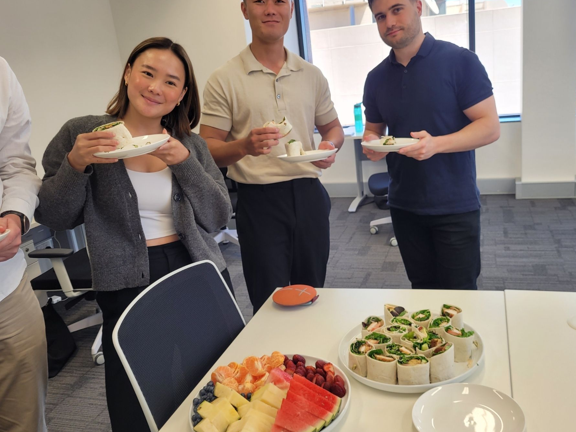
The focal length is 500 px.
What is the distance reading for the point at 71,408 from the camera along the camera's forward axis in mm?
2429

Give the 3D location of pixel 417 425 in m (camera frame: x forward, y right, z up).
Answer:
(0.90, 0.23, -0.38)

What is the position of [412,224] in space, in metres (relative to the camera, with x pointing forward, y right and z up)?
(2.10, 0.53, -0.04)

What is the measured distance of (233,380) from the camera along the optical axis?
1084 mm

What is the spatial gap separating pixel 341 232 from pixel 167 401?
3440mm

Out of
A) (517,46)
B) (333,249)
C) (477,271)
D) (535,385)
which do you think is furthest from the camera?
(517,46)

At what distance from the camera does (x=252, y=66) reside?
2058 millimetres

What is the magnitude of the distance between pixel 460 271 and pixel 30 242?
250 centimetres

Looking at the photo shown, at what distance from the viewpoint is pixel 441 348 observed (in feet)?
3.39

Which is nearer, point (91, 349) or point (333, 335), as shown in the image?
point (333, 335)

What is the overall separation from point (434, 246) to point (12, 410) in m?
1.63

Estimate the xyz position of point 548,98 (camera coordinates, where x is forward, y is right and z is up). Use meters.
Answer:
(4.58, 2.43, 1.09)

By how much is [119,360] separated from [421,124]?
1390mm

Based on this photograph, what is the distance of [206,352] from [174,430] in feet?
1.12

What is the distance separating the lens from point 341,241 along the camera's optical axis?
429cm

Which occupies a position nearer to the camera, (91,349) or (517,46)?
(91,349)

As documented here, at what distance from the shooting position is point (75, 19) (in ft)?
15.1

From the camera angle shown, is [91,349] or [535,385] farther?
[91,349]

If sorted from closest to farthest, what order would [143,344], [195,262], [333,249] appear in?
[143,344]
[195,262]
[333,249]

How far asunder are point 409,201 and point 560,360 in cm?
103

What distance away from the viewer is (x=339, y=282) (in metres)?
3.45

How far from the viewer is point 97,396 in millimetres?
2497

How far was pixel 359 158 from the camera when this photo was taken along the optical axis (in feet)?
17.2
